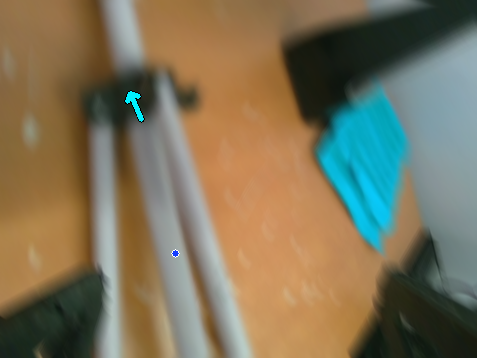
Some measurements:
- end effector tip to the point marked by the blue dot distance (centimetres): 8.6
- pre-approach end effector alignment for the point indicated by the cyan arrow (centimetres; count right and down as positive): [-6.4, -4.6]
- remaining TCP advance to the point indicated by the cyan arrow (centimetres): 10.2
